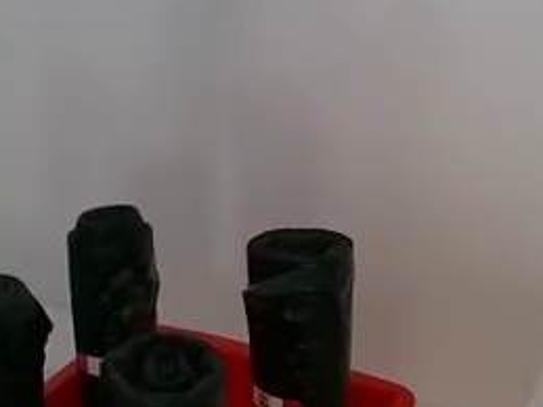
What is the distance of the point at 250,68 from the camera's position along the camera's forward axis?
1.672 feet

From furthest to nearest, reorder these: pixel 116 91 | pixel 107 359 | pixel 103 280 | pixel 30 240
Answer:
pixel 30 240 → pixel 116 91 → pixel 103 280 → pixel 107 359

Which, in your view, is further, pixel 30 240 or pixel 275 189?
pixel 30 240

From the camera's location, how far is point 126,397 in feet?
0.83

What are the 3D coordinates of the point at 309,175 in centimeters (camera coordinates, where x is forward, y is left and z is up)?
(51.7, -2.4, 1.7)

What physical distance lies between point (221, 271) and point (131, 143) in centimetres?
10.7

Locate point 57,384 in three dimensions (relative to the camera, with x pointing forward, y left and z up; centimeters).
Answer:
(41.8, 10.9, -9.3)

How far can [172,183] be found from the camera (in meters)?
0.56

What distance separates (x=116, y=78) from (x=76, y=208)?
109mm

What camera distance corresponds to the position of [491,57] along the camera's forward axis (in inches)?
17.53

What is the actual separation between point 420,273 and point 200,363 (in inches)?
10.26

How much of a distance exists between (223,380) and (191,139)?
0.30m

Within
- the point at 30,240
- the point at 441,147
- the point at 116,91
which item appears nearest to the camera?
the point at 441,147

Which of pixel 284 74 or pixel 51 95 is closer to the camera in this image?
pixel 284 74

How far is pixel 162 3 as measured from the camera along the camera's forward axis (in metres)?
0.52

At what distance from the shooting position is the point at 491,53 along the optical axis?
444mm

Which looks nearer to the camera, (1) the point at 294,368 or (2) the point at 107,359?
(2) the point at 107,359

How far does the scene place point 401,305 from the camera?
1.700ft

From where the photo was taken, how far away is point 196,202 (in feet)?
1.84

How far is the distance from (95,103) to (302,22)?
0.546ft

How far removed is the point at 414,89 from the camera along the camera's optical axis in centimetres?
47.0

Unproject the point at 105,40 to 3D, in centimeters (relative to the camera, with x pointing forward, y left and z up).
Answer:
(54.9, 10.9, 10.7)

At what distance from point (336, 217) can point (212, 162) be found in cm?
9.1
